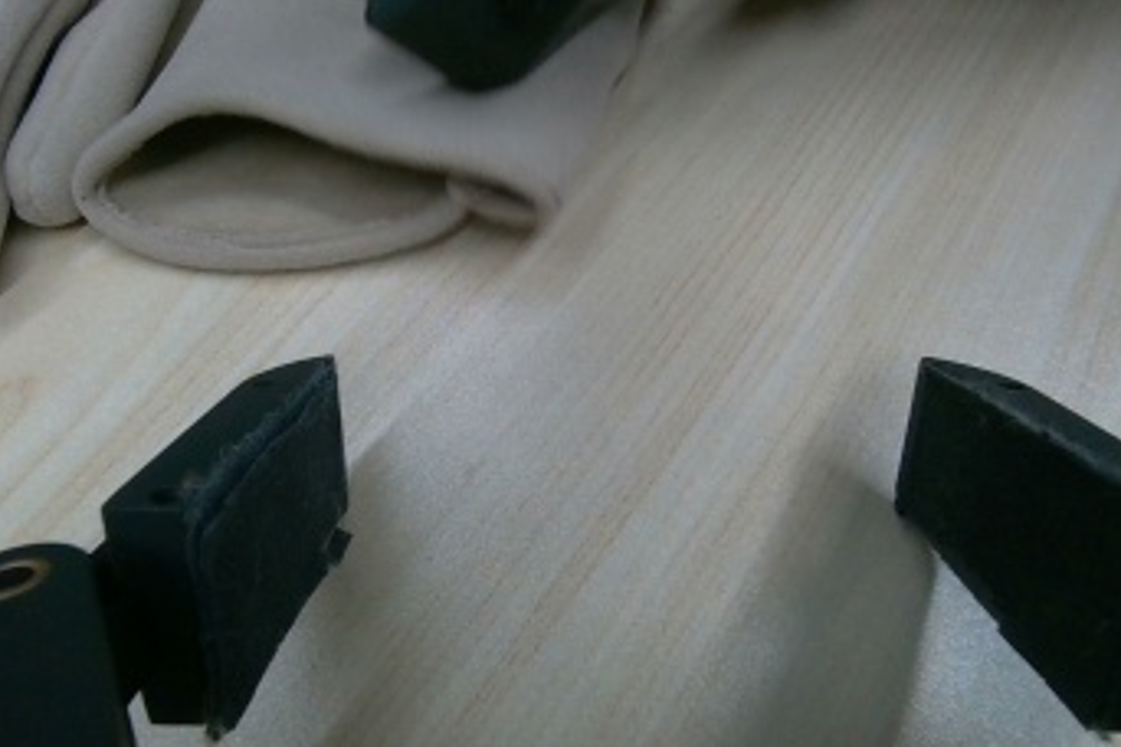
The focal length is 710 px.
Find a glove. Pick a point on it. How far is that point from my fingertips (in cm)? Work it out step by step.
Where the fingertips would meet: at (621, 401), depth ≈ 11.4 cm
Glove: at (303, 155), depth ≈ 13.5 cm
Forward = object depth - fingertip depth = 13.5 - 11.4 = 2.1 cm
Right of the fingertips ≈ -5.9 cm
Down from the fingertips ≈ -4.5 cm
Total distance = √(forward² + right² + down²) = √(2.1² + (-5.9)² + (-4.5)²) = 7.7 cm
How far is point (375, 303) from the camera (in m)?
0.12
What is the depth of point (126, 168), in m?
0.13
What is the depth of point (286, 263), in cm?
12.4
